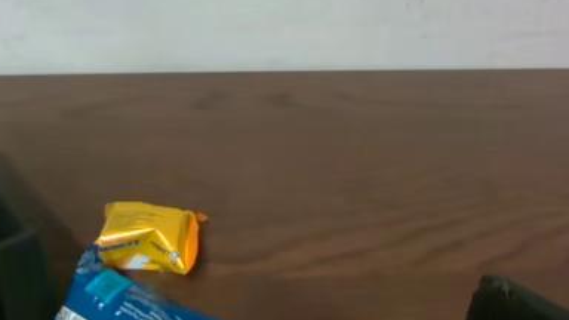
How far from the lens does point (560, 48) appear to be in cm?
65.4

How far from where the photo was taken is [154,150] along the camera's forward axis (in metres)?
0.44

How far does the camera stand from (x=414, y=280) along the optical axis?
330 millimetres

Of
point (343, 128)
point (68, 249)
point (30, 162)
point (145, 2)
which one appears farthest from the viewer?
point (145, 2)

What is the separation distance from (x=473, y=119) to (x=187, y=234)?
34.9 centimetres

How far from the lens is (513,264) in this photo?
34.9 centimetres

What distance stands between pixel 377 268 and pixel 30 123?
36.3 cm

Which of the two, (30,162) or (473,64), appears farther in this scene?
(473,64)

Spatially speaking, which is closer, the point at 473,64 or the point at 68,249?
the point at 68,249

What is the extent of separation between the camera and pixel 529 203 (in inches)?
16.11

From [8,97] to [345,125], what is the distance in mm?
376

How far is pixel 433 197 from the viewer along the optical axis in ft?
1.33

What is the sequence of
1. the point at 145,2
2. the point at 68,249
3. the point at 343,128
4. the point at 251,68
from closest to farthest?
the point at 68,249, the point at 343,128, the point at 145,2, the point at 251,68

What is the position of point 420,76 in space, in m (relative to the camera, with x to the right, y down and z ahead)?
(0.168, -0.106, 0.618)

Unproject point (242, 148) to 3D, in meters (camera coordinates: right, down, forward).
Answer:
(-0.041, -0.011, 0.451)

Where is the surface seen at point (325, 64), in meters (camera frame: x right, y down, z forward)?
(0.051, -0.123, 0.621)

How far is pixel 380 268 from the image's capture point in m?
0.34

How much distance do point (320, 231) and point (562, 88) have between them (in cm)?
41.5

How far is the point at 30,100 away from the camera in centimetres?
50.7

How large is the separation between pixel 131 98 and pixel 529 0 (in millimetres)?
497

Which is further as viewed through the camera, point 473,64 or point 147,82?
point 473,64

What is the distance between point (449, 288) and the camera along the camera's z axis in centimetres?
32.7

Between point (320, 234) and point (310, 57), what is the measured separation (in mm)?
314
